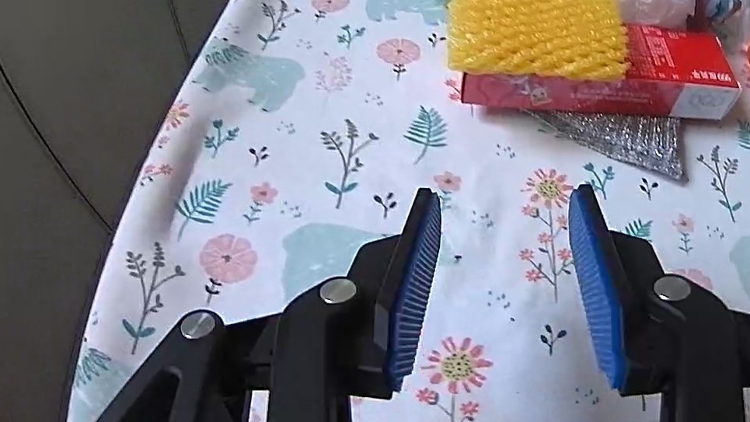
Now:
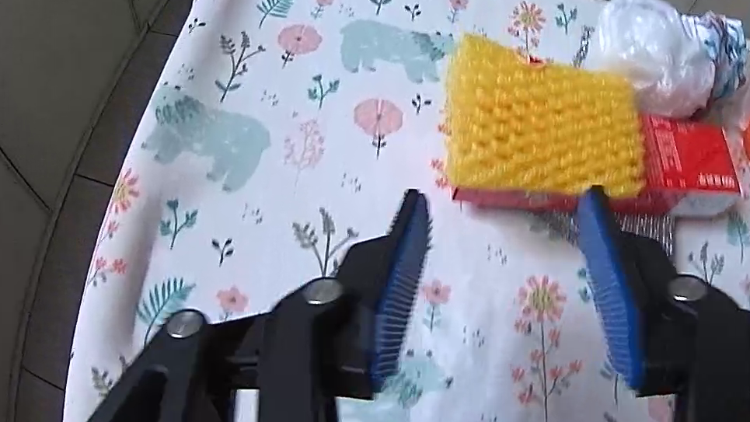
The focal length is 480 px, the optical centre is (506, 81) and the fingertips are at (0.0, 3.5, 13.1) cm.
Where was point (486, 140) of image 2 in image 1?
[478, 30]
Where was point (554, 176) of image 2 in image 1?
[542, 58]
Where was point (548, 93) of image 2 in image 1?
out of view
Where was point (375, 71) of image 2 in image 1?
[396, 20]
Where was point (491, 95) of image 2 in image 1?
[483, 1]
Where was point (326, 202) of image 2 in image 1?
[351, 115]
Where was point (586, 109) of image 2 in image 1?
[571, 10]
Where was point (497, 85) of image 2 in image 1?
out of view
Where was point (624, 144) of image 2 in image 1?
[607, 34]
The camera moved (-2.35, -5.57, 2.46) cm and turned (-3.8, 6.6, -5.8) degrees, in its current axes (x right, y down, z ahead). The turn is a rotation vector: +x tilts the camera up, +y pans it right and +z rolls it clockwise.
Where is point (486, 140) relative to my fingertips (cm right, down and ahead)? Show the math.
Same point in image 1: (478, 30)
Lens distortion: small
Without the rotation = (478, 30) rotated by (3.8, -6.6, 5.8) degrees = (429, -9)
Shift in y = -9 - 140 = -149 px
Pixels from centre = -9 - 81 = -90 px
Depth = (focal length * move down - pixels from centre * move ahead) / shift = (480 * (-5.57) - (-90) * 2.46) / (-149) = (-2673.6 - (-221.4)) / (-149) = -2452.2 / (-149) = 16.5 cm
Right of the camera = (x - centre x) * depth / focal length = (486 - 506) * 16.5 / 480 = -0.7 cm
Down from the camera = (y - centre y) * depth / focal length = (140 - 81) * 16.5 / 480 = 2.0 cm
Offset = (right, down, depth) - fingertips = (-0.7, 2.0, 16.5) - (0.0, 3.5, 13.1) = (-0.7, -1.5, 3.4) cm
Between the fingers? no
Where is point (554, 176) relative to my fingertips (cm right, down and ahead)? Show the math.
Same point in image 1: (542, 58)
Lens distortion: small
Without the rotation = (542, 58) rotated by (3.8, -6.6, 5.8) degrees = (491, 27)
Shift in y = 27 - 176 = -149 px
Pixels from centre = 27 - 81 = -54 px
Depth = (focal length * move down - pixels from centre * move ahead) / shift = (480 * (-5.57) - (-54) * 2.46) / (-149) = (-2673.6 - (-132.84)) / (-149) = -2540.76 / (-149) = 17.1 cm
Right of the camera = (x - centre x) * depth / focal length = (554 - 506) * 17.1 / 480 = 1.7 cm
Down from the camera = (y - centre y) * depth / focal length = (176 - 81) * 17.1 / 480 = 3.4 cm
Offset = (right, down, depth) - fingertips = (1.7, 3.4, 17.1) - (0.0, 3.5, 13.1) = (1.7, -0.1, 4.0) cm
Between the fingers? no
